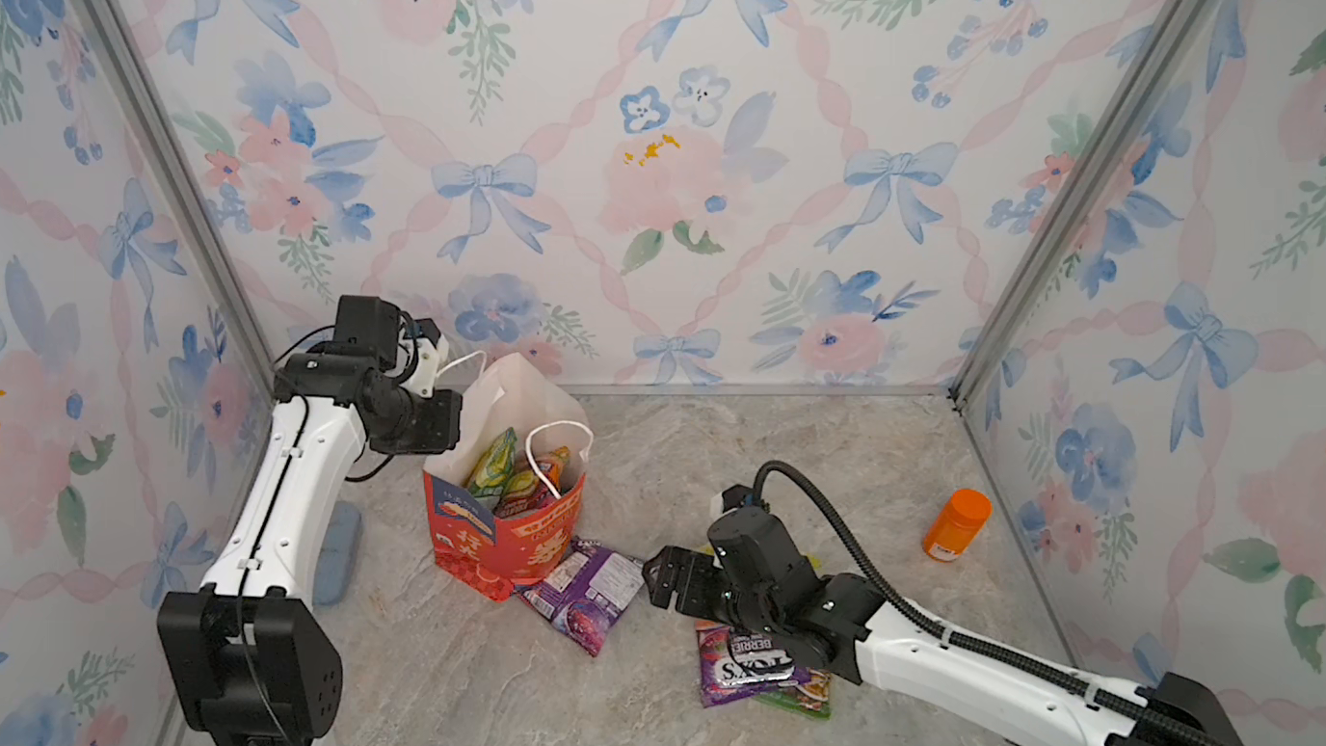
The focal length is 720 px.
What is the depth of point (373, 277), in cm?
109.7
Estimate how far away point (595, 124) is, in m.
0.93
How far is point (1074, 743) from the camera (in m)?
0.46
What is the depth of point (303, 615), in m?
0.47
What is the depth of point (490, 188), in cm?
99.3
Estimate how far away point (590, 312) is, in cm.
115.0
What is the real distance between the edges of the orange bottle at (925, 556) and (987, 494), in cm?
11.6
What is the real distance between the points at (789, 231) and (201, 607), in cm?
90.7
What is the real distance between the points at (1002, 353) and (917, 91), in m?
0.47
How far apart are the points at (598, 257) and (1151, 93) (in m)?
0.70
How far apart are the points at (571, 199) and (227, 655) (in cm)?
74.8
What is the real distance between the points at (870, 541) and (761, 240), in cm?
46.6
